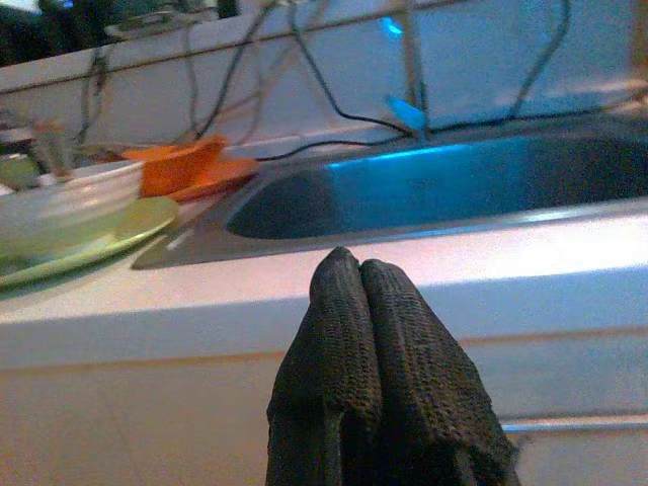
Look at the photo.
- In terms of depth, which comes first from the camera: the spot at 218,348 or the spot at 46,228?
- The spot at 218,348, by the look of it.
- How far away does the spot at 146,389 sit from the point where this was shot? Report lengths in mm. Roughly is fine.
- Its depth is about 276 mm.
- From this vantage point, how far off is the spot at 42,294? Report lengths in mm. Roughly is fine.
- Approximately 293 mm.
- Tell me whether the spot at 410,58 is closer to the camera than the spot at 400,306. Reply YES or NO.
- NO
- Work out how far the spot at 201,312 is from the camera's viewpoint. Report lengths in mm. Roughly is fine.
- 245 mm, roughly.
